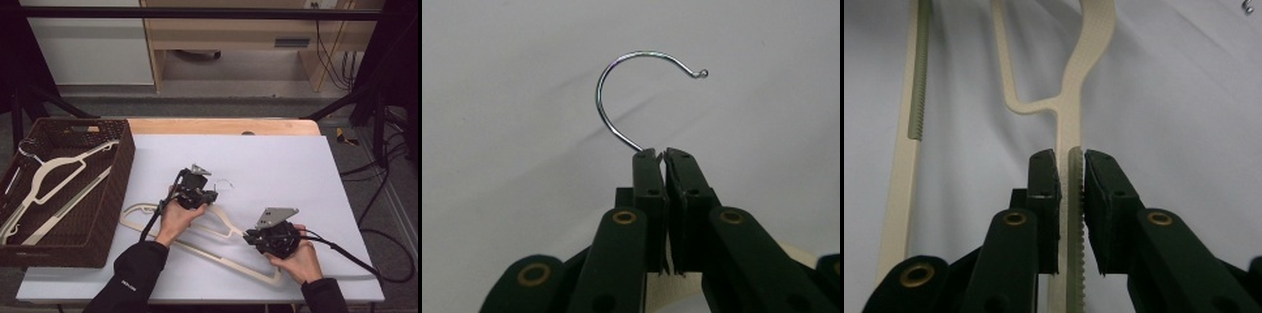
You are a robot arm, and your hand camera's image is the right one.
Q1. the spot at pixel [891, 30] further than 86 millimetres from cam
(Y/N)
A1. Y

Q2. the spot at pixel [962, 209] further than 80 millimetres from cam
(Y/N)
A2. Y

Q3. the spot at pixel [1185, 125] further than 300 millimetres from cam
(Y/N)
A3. N

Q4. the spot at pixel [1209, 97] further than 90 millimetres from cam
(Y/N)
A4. Y

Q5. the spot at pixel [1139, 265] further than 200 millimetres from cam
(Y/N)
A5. N

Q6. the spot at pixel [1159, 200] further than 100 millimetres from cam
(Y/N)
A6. Y

